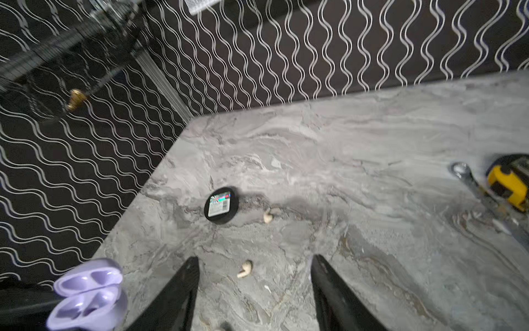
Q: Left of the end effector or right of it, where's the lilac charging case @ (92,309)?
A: Left
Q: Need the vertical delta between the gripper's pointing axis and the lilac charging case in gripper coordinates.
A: 7.8 cm down
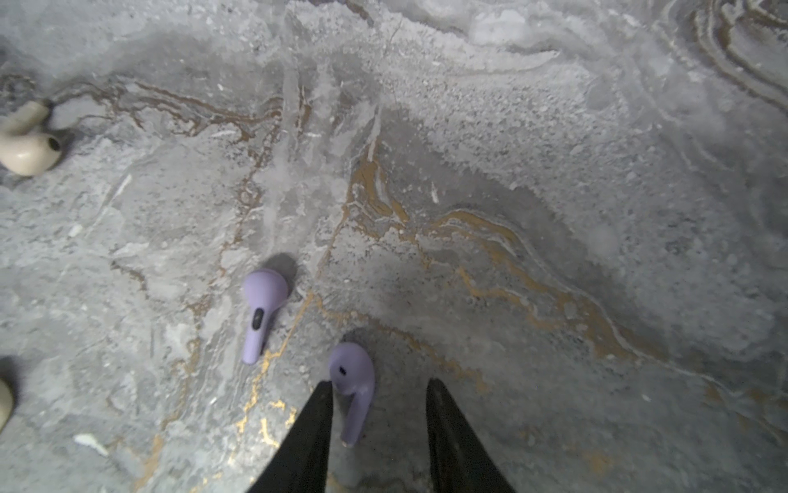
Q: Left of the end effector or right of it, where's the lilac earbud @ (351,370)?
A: Left
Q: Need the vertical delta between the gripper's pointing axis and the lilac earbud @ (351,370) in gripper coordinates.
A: 0.4 cm up
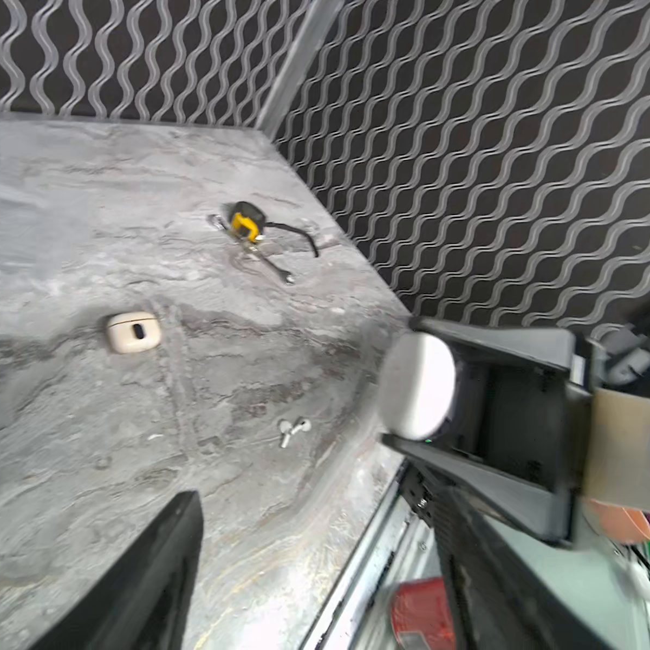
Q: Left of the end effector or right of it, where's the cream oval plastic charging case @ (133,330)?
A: Left
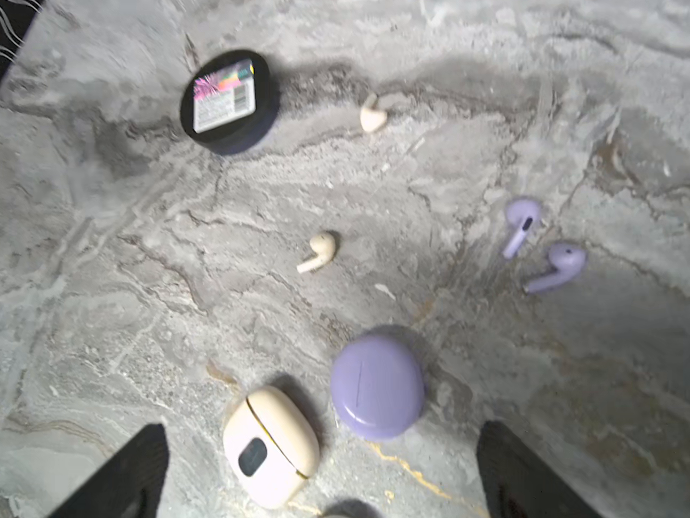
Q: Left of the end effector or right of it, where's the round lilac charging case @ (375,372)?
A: Right
